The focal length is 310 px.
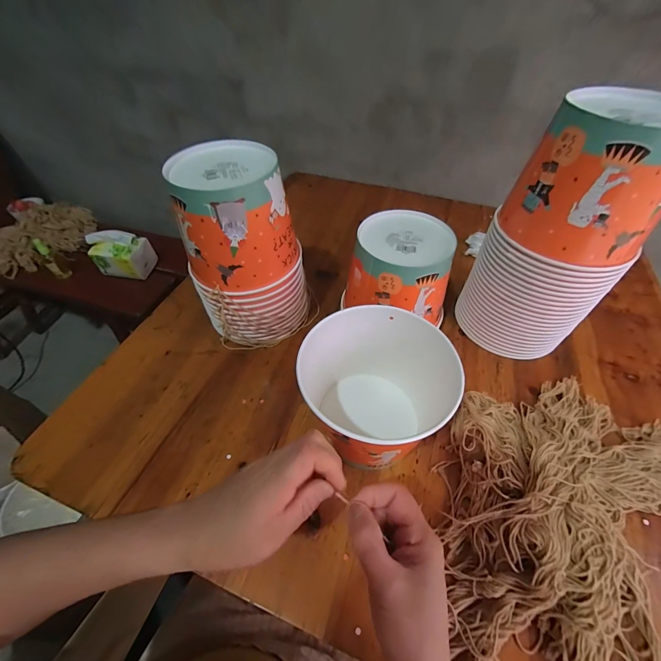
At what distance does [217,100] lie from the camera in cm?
83.4

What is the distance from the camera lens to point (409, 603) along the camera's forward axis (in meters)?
0.201

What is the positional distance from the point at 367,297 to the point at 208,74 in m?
0.797

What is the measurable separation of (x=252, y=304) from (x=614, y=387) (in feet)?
1.746

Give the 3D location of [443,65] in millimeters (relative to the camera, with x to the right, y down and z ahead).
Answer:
(223, -523, 619)

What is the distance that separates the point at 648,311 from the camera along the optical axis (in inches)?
21.46

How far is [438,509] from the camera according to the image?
13.81 inches

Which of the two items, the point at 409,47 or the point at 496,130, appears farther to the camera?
the point at 496,130

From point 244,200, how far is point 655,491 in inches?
21.43

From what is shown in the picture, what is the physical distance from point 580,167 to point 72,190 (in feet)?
4.629

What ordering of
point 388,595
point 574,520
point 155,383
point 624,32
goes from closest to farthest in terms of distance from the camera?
point 388,595 → point 574,520 → point 155,383 → point 624,32

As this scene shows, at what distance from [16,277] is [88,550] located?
103.5 cm

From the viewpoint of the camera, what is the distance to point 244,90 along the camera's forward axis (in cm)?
79.7

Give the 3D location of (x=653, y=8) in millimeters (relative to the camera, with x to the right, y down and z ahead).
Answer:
(500, -499, 485)

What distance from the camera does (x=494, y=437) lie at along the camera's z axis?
1.238 ft

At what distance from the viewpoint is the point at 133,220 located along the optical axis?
120.4 centimetres

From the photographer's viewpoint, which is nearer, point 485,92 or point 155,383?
point 155,383

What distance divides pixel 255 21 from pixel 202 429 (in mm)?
862

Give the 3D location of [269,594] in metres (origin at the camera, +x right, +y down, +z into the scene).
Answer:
(-0.061, 0.260, 0.310)

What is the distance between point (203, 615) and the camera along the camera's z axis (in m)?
0.413

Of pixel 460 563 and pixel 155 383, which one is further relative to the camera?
pixel 155 383

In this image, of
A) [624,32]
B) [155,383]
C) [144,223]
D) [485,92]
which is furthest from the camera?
[144,223]

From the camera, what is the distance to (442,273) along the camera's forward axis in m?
0.407
